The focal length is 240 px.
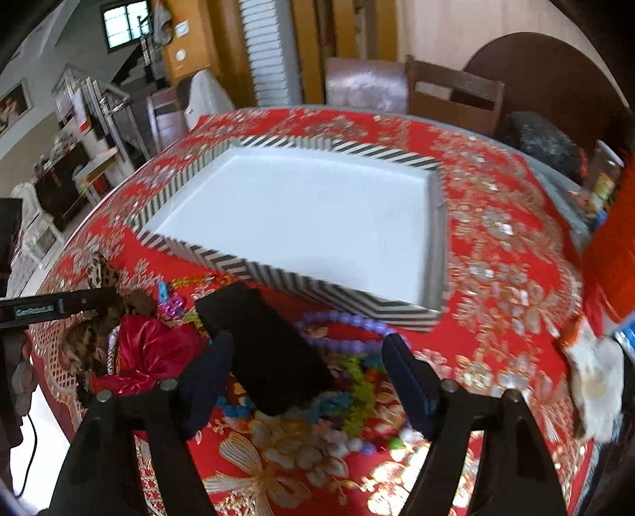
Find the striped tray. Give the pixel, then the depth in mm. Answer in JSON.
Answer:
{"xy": [302, 286], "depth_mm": 176}

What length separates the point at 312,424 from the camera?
130 millimetres

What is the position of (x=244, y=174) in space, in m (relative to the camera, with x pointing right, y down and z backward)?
(-0.092, -0.144, -0.331)

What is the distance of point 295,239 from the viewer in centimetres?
23.8

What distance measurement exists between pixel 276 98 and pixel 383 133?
35.94 inches

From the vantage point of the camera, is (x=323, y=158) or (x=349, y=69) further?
(x=349, y=69)

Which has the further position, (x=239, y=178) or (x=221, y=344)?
(x=239, y=178)

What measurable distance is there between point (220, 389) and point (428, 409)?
77mm

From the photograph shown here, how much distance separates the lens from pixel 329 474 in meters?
0.115

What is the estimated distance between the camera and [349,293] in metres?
0.158

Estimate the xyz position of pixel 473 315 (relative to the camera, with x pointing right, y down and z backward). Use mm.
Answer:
(143, 37, -171)

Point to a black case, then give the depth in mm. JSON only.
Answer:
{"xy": [266, 349], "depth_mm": 135}

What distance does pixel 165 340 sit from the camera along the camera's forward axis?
153 millimetres

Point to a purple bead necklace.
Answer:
[349,322]

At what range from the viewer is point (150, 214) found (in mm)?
260

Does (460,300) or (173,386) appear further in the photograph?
(460,300)

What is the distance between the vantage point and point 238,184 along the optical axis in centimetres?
31.4

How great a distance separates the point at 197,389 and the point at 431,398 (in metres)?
0.079

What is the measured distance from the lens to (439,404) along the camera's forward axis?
2.56 inches

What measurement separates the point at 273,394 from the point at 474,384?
147 mm
